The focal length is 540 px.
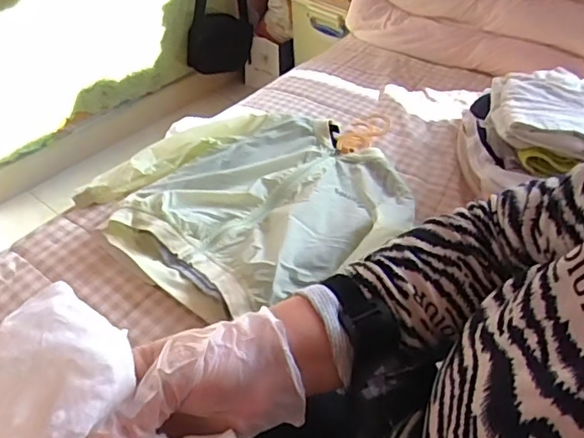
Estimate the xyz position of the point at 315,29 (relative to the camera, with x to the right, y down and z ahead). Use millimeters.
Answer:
(82, -650, 1837)

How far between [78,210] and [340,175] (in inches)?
15.92

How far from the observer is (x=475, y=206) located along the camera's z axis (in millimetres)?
416

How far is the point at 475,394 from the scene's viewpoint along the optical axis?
27.6cm

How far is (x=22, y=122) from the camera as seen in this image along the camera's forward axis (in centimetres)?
176.9

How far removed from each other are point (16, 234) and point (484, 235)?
1587 mm

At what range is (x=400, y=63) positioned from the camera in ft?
3.802

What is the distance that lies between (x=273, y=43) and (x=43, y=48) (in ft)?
2.630

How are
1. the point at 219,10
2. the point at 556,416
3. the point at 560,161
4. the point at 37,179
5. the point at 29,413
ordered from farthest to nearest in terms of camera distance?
the point at 219,10, the point at 37,179, the point at 560,161, the point at 29,413, the point at 556,416

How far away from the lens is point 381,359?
1.250 ft

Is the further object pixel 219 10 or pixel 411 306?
pixel 219 10

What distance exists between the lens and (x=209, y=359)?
32.1cm

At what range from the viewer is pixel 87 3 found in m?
1.678

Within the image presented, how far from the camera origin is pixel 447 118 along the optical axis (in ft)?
3.446

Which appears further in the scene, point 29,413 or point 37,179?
point 37,179

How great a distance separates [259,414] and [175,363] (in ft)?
0.223

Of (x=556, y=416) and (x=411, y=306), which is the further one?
(x=411, y=306)

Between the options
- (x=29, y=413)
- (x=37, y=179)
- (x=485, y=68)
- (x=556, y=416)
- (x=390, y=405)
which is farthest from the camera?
(x=37, y=179)

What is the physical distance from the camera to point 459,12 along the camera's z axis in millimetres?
1144

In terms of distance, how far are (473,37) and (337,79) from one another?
29.8cm

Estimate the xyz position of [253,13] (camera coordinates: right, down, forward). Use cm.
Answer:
(-14.6, -77.0, 200.7)

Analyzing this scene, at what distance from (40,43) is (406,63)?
117.7 cm

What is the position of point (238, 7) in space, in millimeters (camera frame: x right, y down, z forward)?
(-198, -775, 1966)
